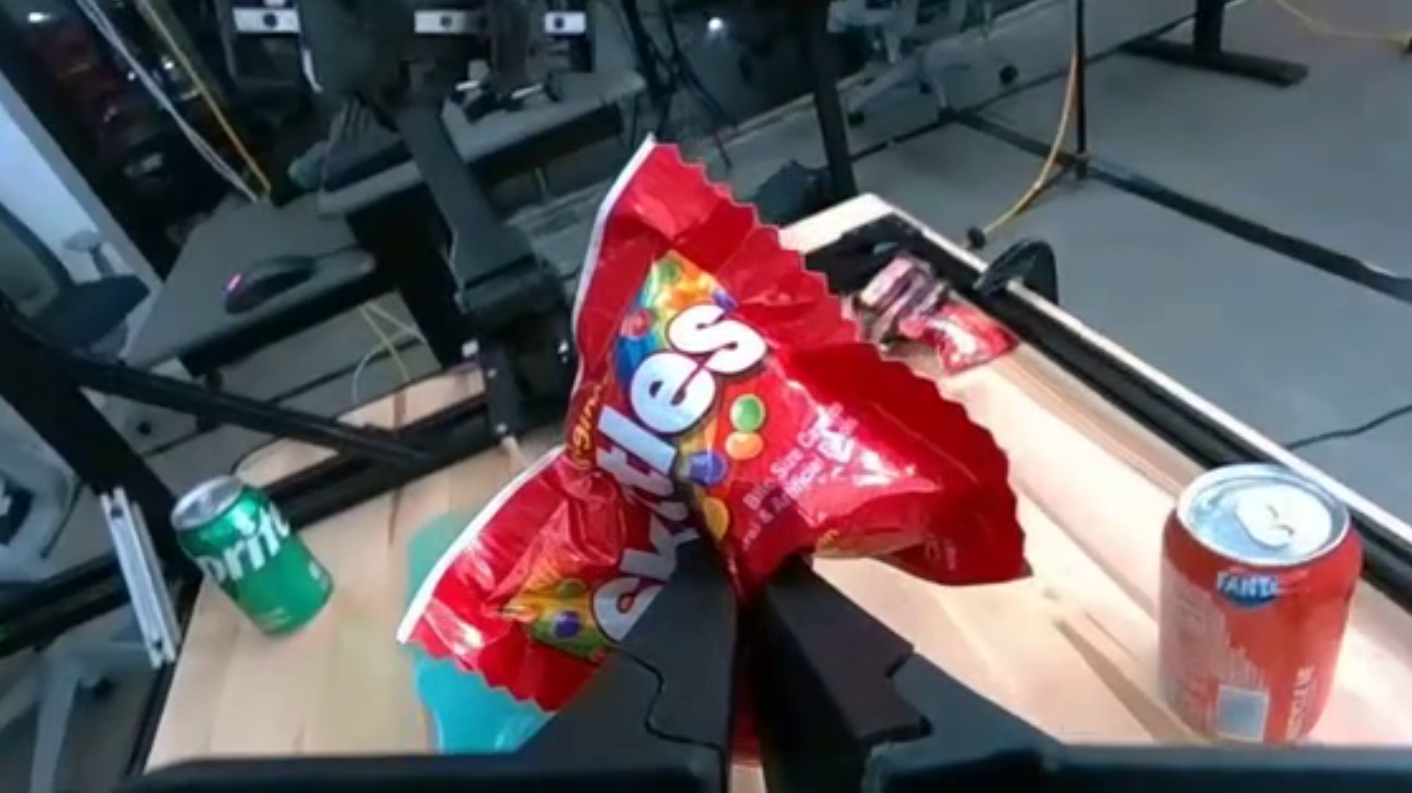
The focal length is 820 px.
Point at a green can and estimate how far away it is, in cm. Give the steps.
Position in the image: (233, 529)
Edge pixels: (193, 489), (314, 615)
Size in the image = √((314 − 193)² + (615 − 489)²) = 175 px
Real size ≈ 12.9 cm
Distance = focal length × real size / size in the image = 820 × 12.9 / 175 = 60.4 cm
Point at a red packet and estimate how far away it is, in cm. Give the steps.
Position in the image: (748, 417)
Edge pixels: (581, 273), (977, 583)
Size in the image = √((977 − 581)² + (583 − 273)²) = 503 px
Real size ≈ 6.6 cm
Distance = focal length × real size / size in the image = 820 × 6.6 / 503 = 10.8 cm
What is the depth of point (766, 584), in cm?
9.1
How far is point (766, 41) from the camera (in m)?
3.47
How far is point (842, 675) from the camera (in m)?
0.07
